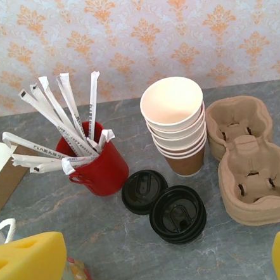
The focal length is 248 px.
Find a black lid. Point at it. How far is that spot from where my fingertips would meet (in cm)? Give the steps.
Where the fingertips would meet: pixel (168, 242), depth ~ 9.3 cm
Black lid: pixel (143, 190), depth ~ 46.0 cm
Ahead = object depth - fingertip depth = 46.0 - 9.3 = 36.7 cm
Right of the fingertips ~ -4.6 cm
Down from the fingertips ~ 4.1 cm
Total distance = sqrt(ahead**2 + right**2 + down**2) = sqrt(36.7**2 + (-4.6)**2 + 4.1**2) = 37.2 cm
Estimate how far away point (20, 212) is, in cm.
50.3
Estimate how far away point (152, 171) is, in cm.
48.2
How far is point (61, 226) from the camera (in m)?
0.47
